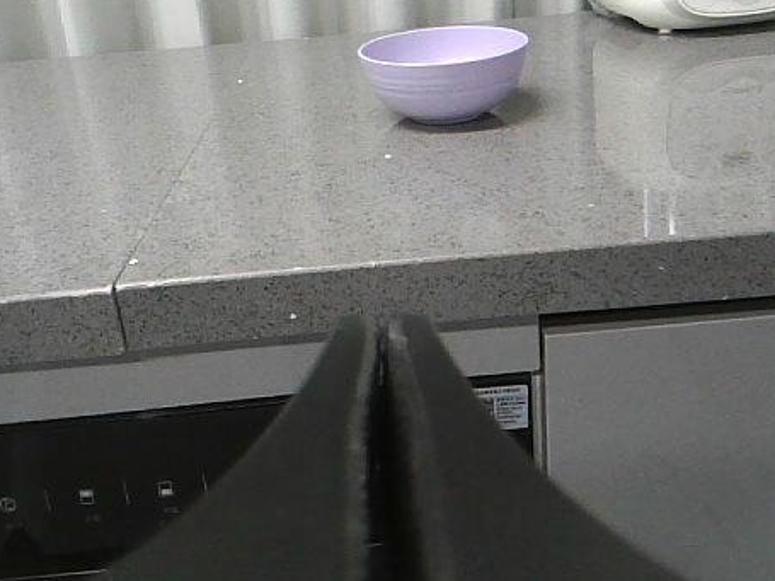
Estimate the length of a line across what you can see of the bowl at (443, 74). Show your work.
True size ≈ 11.7 cm
Edges: (367, 74), (520, 74)
Apparent size = 520 - 367 = 153 px
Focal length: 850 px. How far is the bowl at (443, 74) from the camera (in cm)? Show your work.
Depth = focal length * true size / apparent size = 850 * 11.7 / 153 = 65.0 cm
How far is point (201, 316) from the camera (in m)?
0.46
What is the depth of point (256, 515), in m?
0.07
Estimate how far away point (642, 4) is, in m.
0.88
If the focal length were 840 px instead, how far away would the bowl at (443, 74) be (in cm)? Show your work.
Depth = focal length * true size / apparent size = 840 * 11.7 / 153 = 64.2 cm
